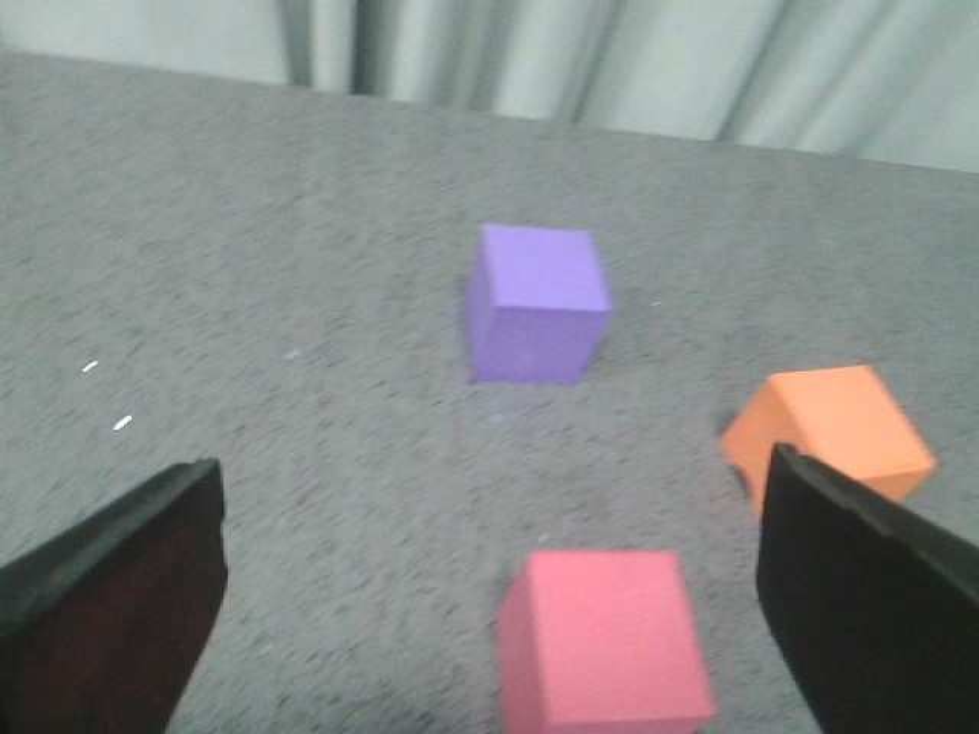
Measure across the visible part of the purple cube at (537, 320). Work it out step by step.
True size ≈ 8.3 cm
Endpoints: (536, 381), (541, 228)
Size in the image = √((541 − 536)² + (381 − 228)²) = 153 px
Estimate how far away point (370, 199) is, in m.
0.49
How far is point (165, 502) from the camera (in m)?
0.08
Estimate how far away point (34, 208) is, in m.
0.42
